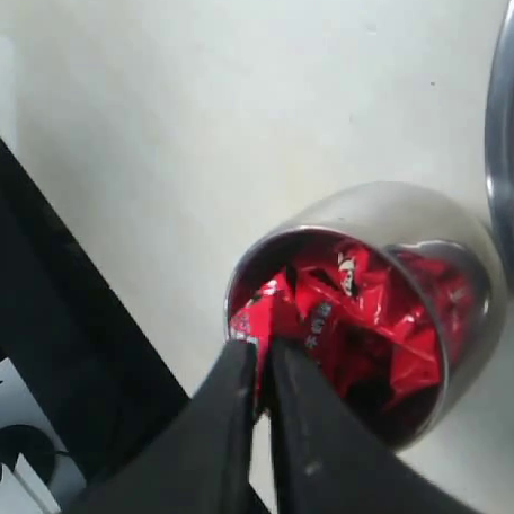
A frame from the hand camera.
Does moving the small steel cup at (x=409, y=224) to the image centre require decreasing its x-coordinate? yes
From the camera's point of view, which way should the gripper move to get away from the small steel cup at (x=409, y=224), right or left? left
